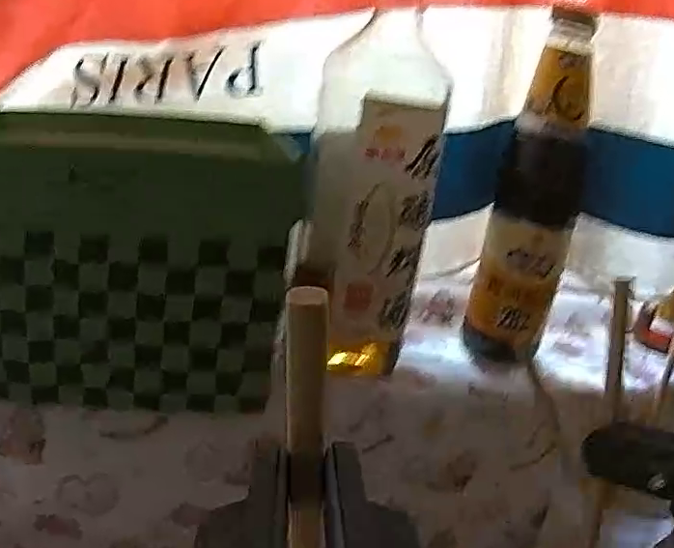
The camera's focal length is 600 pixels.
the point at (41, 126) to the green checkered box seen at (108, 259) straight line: 139 mm.
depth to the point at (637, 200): 350 mm.
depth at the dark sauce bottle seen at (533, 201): 367 mm.
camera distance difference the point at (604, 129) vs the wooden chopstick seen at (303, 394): 252 mm.
